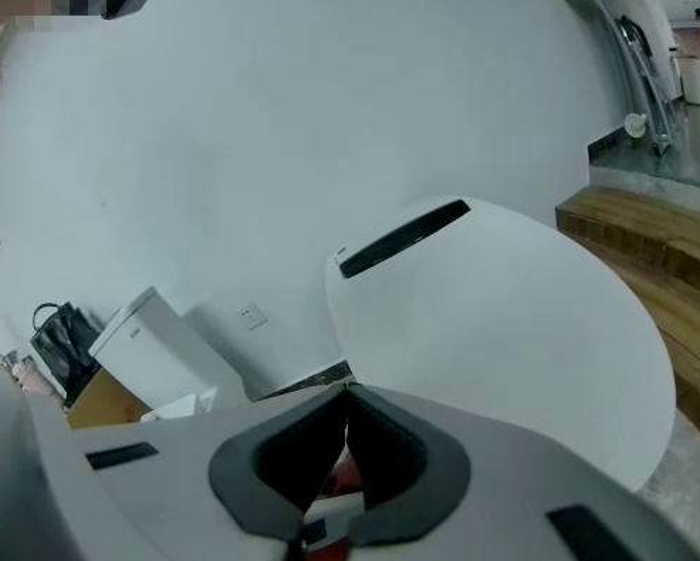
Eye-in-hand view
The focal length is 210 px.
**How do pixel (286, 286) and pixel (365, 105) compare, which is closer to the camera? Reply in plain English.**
Pixel (365, 105).

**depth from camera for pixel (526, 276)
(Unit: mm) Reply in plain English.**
251 millimetres or so.

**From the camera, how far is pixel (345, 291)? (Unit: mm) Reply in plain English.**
It's roughly 390 millimetres from the lens.

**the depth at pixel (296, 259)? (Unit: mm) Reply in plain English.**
It's roughly 623 millimetres from the lens.

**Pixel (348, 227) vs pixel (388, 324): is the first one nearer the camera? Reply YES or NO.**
NO

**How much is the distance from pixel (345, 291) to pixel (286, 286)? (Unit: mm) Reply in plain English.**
Close to 323 millimetres.

